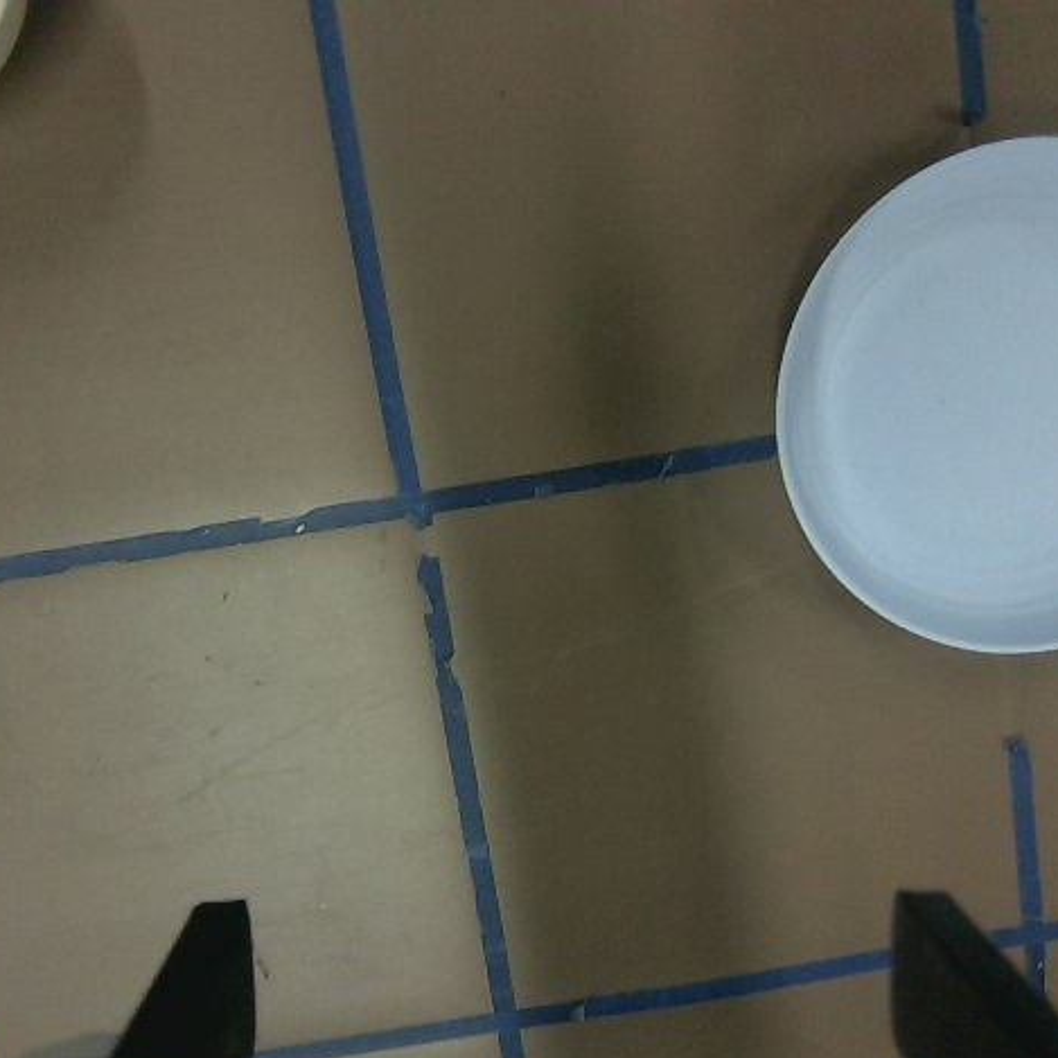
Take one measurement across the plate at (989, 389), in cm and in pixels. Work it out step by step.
Real size ≈ 19.7 cm
Edges: (986, 145), (986, 650)
Size in pixels = 650 − 145 = 505 px
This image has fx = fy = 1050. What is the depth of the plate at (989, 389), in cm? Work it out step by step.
Distance from the camera = focal length × real size / size in pixels = 1050 × 19.7 / 505 = 41.0 cm
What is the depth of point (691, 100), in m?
0.408
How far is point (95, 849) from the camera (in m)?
0.454
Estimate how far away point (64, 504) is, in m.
0.428
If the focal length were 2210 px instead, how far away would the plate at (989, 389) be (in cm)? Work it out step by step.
Distance from the camera = focal length × real size / size in pixels = 2210 × 19.7 / 505 = 86.2 cm
